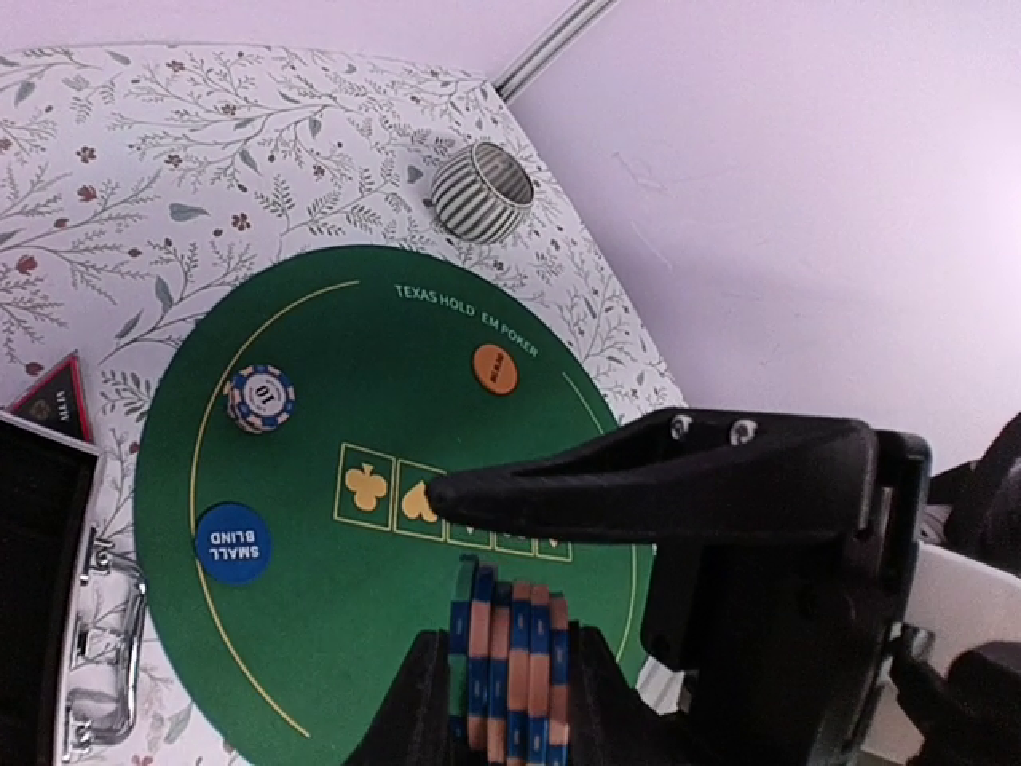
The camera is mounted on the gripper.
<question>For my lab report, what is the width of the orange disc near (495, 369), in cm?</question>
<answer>Roughly 5.0 cm</answer>
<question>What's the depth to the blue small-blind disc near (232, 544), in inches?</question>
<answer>Roughly 11.2 in</answer>
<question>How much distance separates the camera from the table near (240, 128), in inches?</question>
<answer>Roughly 16.2 in</answer>
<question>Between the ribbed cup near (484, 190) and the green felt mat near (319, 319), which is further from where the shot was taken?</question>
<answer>The ribbed cup</answer>
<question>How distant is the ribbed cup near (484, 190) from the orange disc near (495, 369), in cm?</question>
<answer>Roughly 16.7 cm</answer>
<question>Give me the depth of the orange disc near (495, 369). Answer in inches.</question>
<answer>Roughly 19.6 in</answer>
